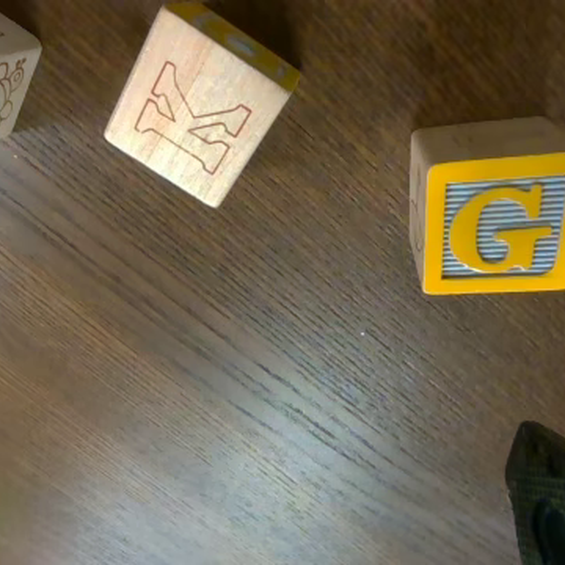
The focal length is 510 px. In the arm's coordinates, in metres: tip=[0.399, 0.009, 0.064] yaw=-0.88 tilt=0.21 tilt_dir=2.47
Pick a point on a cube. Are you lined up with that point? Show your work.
Cube: at (501, 173)
Where the gripper would land: (269, 285)
Gap right in the image ≈ 0.048 m
Gap up in the image ≈ 0.047 m
Image right, in the arm's axes = (cos(yaw), sin(yaw)) = (cos(-0.88), sin(-0.88)) = (0.637, -0.771)
Image up, in the arm's axes = (-sin(yaw), cos(yaw)) = (0.771, 0.637)
Move = gap right * image right + gap up * image up = 0.048 * (0.637, -0.771) + 0.047 * (0.771, 0.637) = (0.067, -0.007) m
Target = tip + move = (0.399, 0.009) + (0.067, -0.007) = (0.466, 0.002) m
Distance to move = sqrt(0.067^2 + (-0.007)^2) = 0.067 m
Lined up (within 0.02 m)? 0.067 >= 0.02, so no
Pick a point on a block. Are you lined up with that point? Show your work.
Block: at (209, 88)
Where the gripper would land: (269, 285)
Gap right in the image ≈ -0.012 m
Gap up in the image ≈ 0.061 m
Image right, in the arm's axes = (cos(yaw), sin(yaw)) = (cos(-0.88), sin(-0.88)) = (0.637, -0.771)
Image up, in the arm's axes = (-sin(yaw), cos(yaw)) = (0.771, 0.637)
Move = gap right * image right + gap up * image up = -0.012 * (0.637, -0.771) + 0.061 * (0.771, 0.637) = (0.039, 0.048) m
Target = tip + move = (0.399, 0.009) + (0.039, 0.048) = (0.438, 0.057) m
Distance to move = sqrt(0.039^2 + 0.048^2) = 0.062 m
Lined up (within 0.02 m)? 0.062 >= 0.02, so no
